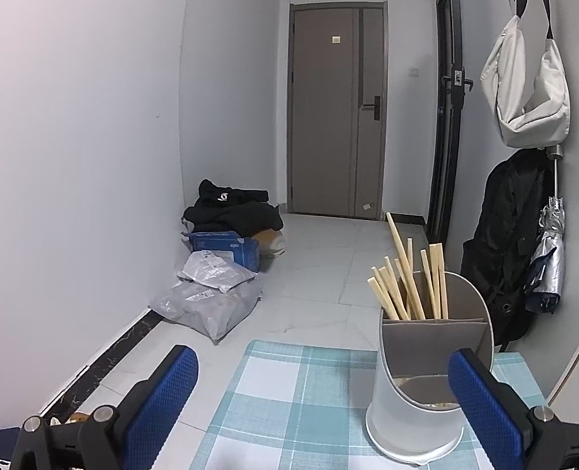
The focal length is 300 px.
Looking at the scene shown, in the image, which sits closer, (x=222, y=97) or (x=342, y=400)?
(x=342, y=400)

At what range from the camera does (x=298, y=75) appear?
2.417 meters

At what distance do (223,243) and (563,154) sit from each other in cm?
132.7

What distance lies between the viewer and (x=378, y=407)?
24.6cm

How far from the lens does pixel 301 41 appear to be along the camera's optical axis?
2303mm

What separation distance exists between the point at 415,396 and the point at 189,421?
760 millimetres

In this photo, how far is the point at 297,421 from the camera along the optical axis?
0.299 metres

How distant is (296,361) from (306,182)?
242.3 cm

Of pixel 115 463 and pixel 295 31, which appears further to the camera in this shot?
pixel 295 31

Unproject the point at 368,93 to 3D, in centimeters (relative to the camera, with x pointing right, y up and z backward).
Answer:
(64.1, 123.1, -229.6)

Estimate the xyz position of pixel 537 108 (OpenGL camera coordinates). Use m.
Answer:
(0.444, 0.256, -0.372)

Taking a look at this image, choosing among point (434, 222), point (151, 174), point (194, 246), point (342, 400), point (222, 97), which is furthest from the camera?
point (434, 222)

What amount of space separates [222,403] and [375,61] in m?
2.651

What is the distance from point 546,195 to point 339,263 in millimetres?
1358

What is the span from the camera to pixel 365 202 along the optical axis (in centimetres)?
262.1

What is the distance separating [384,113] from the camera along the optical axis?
2315mm

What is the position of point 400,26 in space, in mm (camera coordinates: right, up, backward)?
(885, 1855, -1997)

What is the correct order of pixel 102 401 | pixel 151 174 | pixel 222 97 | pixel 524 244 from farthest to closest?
pixel 222 97 → pixel 151 174 → pixel 102 401 → pixel 524 244

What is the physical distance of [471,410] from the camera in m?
0.072

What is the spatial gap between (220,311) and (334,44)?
2363mm

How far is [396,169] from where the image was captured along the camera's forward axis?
8.008ft

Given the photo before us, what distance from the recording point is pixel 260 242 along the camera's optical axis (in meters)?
1.442

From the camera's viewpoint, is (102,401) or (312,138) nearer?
(102,401)
